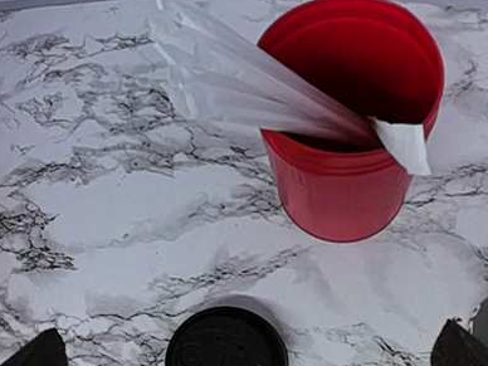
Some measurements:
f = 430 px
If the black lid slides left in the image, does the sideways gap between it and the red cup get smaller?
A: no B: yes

A

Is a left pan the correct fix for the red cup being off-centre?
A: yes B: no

B

